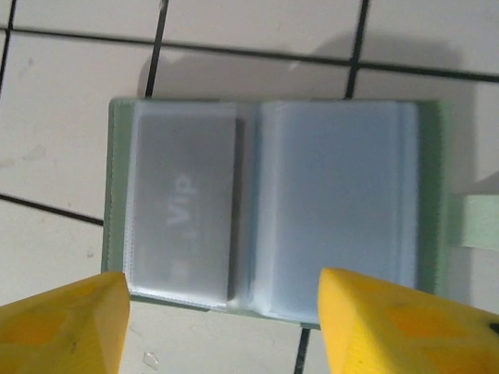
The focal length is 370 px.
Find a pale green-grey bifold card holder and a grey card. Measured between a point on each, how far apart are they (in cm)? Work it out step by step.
Pale green-grey bifold card holder: pixel (339, 198), depth ≈ 15.7 cm
Grey card: pixel (182, 207), depth ≈ 17.7 cm
Gap across the image ≈ 6.9 cm
Depth gap = 17.7 − 15.7 = 2.0 cm
Total distance = √(gap across the image² + depth gap²) = √(6.9² + 2.0²) = 7.2 cm
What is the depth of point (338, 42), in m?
0.17
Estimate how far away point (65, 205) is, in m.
0.20
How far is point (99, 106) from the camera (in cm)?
20.2
